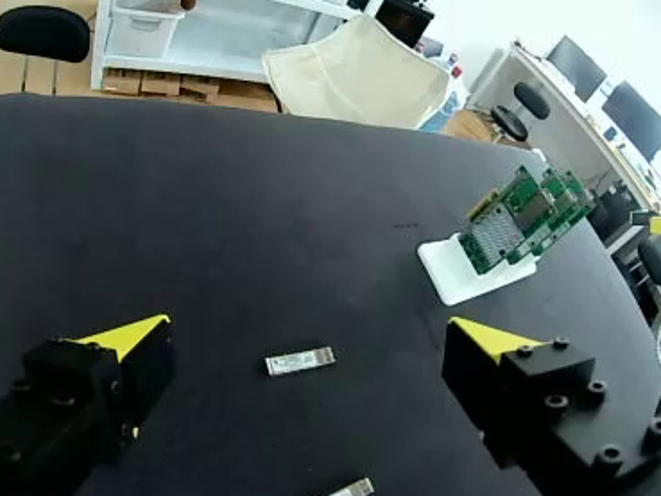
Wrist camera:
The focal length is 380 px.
Prompt: Point to any modules, then give the depth in mm. Return JSON.
Response: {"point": [298, 359], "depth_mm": 290}

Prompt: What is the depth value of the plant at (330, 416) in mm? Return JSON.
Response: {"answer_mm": null}

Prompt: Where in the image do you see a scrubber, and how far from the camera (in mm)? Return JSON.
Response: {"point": null, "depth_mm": null}

Prompt: Is there a rack in this image? Return JSON.
Response: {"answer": true}

